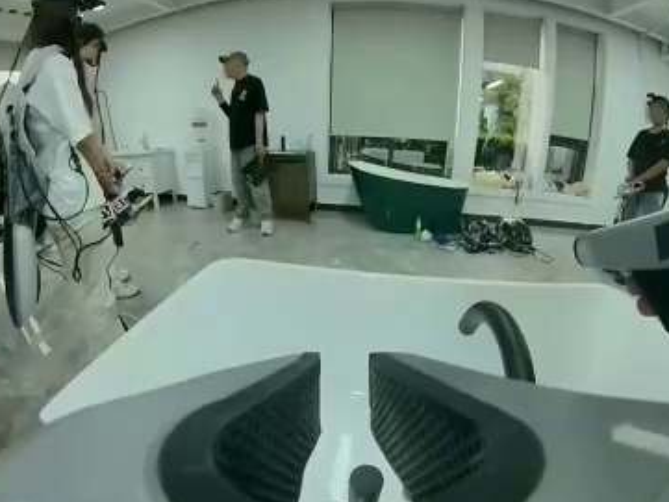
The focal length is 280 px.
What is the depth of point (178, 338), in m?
0.645
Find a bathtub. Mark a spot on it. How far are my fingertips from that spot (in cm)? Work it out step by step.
Where the fingertips would meet: at (361, 348), depth ~ 11.0 cm
Bathtub: at (395, 197), depth ~ 257.3 cm
Forward = object depth - fingertip depth = 257.3 - 11.0 = 246.3 cm
Right of the fingertips ~ 48.7 cm
Down from the fingertips ~ -26.7 cm
Distance = sqrt(forward**2 + right**2 + down**2) = sqrt(246.3**2 + 48.7**2 + (-26.7)**2) = 252.5 cm
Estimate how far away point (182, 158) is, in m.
3.366
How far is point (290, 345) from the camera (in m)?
0.893
